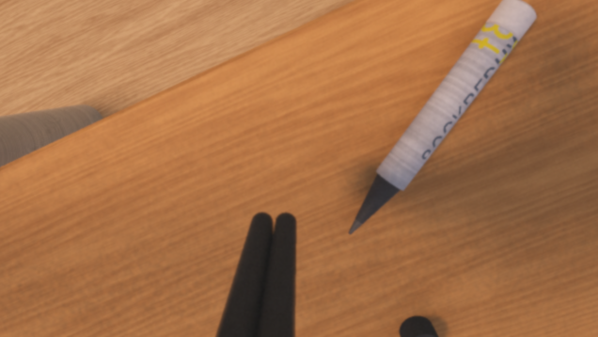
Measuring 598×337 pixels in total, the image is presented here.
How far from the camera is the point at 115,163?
0.643ft

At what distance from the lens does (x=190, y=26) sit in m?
0.775

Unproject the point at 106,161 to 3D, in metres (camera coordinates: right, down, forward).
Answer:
(-0.101, -0.004, 0.196)

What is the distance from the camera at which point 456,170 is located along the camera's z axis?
19.6 cm

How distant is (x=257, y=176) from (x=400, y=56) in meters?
0.093

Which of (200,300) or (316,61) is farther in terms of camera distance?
(200,300)

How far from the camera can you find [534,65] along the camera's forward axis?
182mm

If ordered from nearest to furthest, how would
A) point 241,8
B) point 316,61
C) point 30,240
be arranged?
point 316,61 → point 30,240 → point 241,8

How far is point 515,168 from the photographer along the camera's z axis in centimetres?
19.5

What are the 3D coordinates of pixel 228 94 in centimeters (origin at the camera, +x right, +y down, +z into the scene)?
(-3.5, -3.7, 18.7)

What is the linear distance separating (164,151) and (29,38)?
812 mm

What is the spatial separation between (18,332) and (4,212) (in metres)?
0.077

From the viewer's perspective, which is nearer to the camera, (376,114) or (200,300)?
(376,114)

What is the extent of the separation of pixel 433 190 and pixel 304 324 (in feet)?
0.352

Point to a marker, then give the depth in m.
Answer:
(448,104), 0.171 m

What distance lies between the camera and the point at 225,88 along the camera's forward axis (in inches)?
7.33

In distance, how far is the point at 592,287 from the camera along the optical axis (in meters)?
0.212

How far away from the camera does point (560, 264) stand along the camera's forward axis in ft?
0.685
